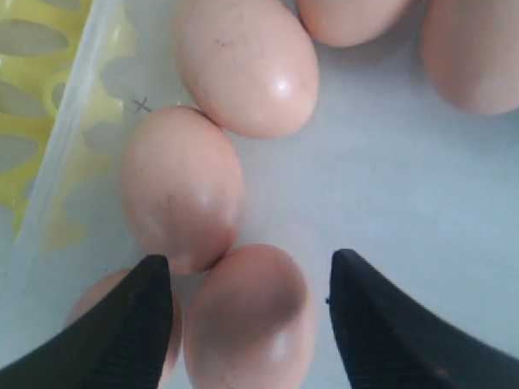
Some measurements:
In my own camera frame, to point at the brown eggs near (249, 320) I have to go down.
